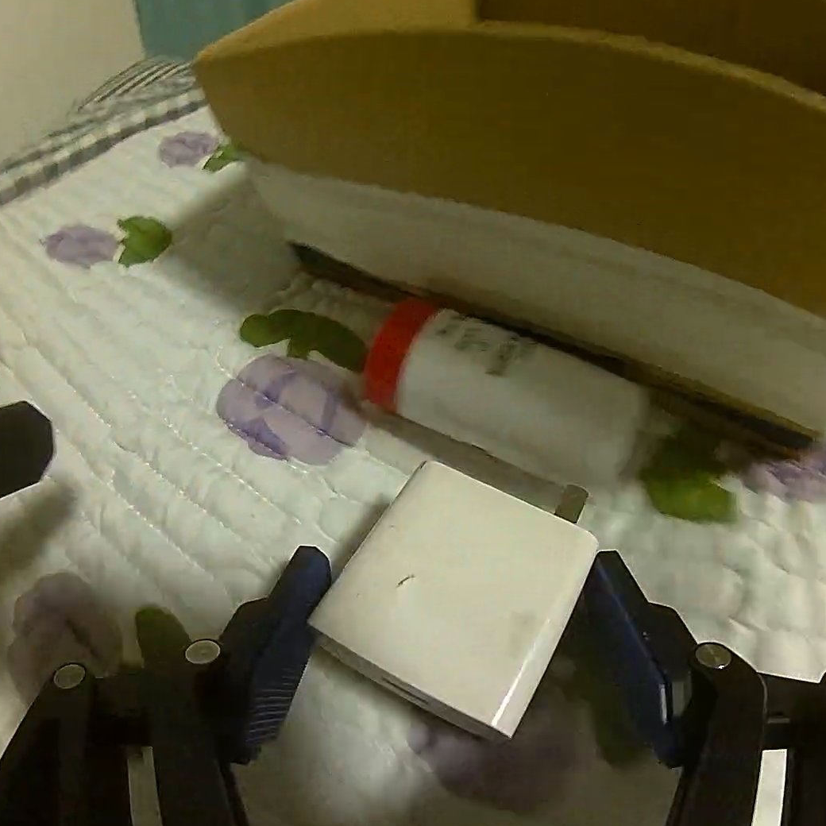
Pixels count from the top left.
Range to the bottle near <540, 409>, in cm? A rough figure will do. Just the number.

12

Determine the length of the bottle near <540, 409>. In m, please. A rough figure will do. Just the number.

0.08

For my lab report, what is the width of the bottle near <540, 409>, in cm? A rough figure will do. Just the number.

3

